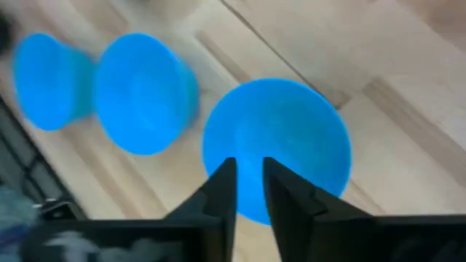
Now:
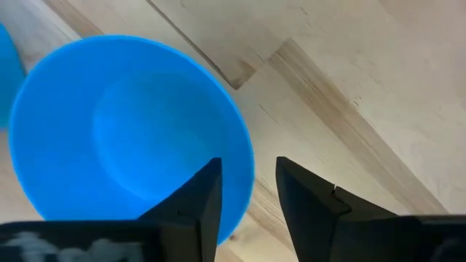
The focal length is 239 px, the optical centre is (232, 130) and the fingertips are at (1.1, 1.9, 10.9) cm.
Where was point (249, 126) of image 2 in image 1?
[349, 134]
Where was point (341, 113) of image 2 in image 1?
[425, 129]
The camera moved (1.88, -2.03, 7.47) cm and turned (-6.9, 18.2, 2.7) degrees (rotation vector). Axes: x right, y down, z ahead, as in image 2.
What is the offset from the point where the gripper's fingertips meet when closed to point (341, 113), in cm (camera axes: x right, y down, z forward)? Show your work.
Match in image 1: (425, 129)
Lens distortion: small, but the point shifts too little to triangulate reliably
Estimated depth ≈ 14.4 cm
Right of the camera ≈ 6.7 cm
Down from the camera ≈ -1.1 cm
Offset = (right, down, depth) - fingertips = (6.7, -1.1, 14.4) - (1.1, 1.9, 10.9) = (5.6, -3.0, 3.5) cm
Would closing now pinch that exact spot? no
